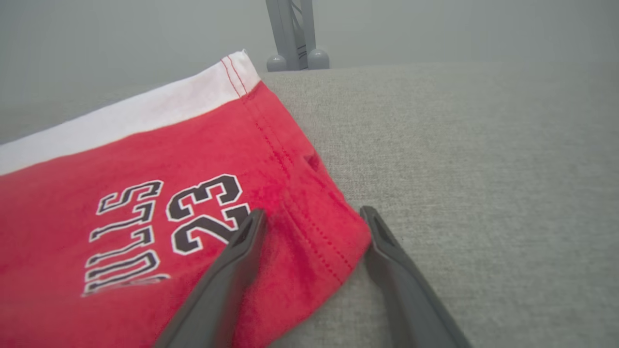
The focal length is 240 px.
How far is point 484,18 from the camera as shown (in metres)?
0.348

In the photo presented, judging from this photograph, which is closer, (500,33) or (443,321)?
(443,321)

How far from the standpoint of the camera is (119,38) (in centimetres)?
44.2

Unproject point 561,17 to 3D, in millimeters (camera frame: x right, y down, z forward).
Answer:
(376, -262, 325)

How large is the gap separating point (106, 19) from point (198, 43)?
0.557 feet

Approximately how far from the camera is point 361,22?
0.386 m

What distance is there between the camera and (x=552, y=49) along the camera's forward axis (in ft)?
1.194

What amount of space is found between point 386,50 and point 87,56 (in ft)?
1.999

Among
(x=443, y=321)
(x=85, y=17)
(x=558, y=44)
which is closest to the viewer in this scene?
(x=443, y=321)

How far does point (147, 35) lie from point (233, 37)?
169 mm

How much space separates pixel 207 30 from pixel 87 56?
296mm

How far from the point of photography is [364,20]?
0.381m

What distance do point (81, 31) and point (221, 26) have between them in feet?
0.953

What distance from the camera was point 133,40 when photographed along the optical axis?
44.3 centimetres

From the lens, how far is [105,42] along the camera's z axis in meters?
0.451

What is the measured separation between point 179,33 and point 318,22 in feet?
0.838

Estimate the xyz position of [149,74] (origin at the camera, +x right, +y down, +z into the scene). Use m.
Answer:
(-0.342, -0.253, 0.498)

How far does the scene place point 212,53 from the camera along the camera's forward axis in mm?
451

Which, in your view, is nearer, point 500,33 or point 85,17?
point 500,33

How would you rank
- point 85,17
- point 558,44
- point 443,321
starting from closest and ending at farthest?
point 443,321
point 558,44
point 85,17

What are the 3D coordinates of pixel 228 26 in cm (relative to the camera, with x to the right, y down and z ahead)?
(-14.0, -29.0, 40.8)

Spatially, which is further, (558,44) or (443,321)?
(558,44)

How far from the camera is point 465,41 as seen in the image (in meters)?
0.382
